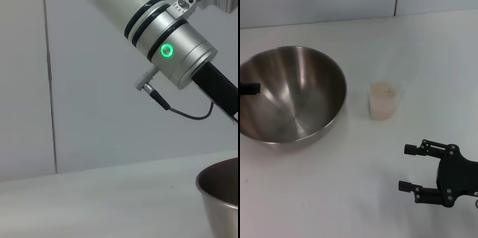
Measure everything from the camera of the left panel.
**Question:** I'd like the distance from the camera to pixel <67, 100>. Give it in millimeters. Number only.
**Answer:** 877

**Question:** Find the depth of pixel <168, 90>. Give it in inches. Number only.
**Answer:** 36.6

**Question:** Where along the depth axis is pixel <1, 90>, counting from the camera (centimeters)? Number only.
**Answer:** 84.5

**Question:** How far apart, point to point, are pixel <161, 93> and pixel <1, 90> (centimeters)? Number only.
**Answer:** 28.5

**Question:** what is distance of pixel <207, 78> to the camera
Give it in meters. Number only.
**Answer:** 0.504

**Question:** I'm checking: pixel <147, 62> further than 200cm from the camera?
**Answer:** nope

